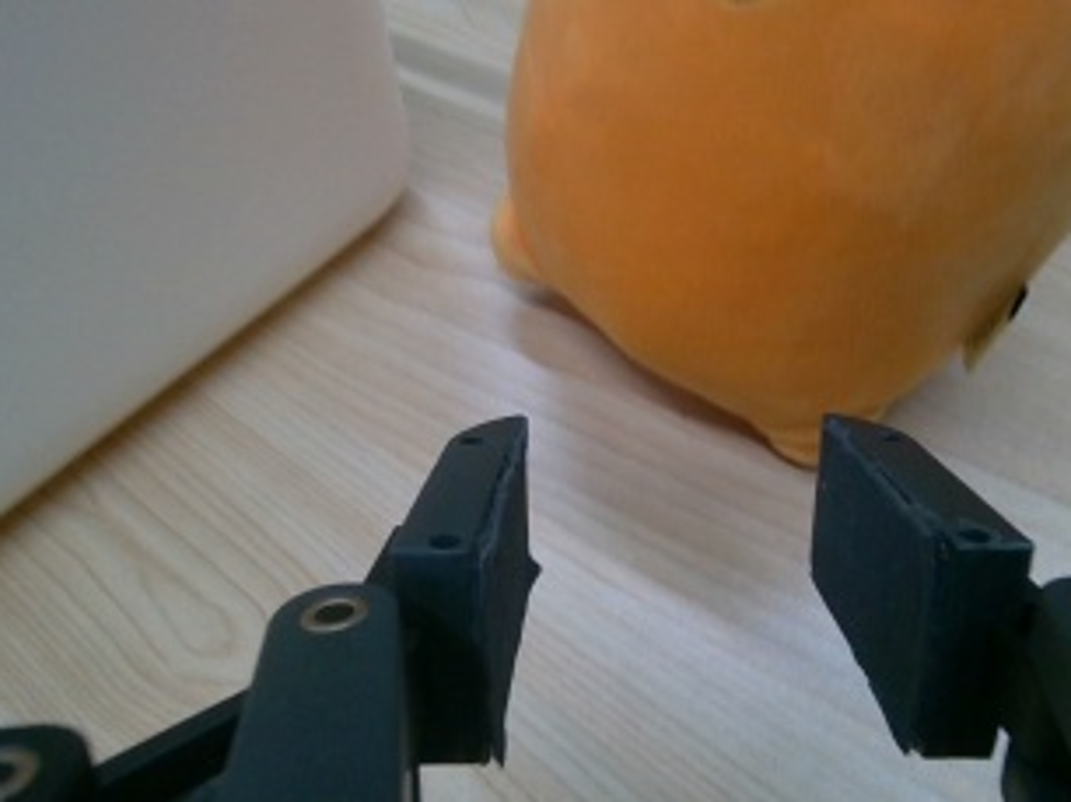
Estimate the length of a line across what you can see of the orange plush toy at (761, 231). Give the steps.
Physical size ≈ 12.9 cm
Edges: (495, 231), (1065, 231)
Apparent size = 1065 − 495 = 570 px
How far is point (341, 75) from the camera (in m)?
0.194
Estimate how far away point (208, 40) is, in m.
0.159
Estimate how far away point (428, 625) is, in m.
0.072
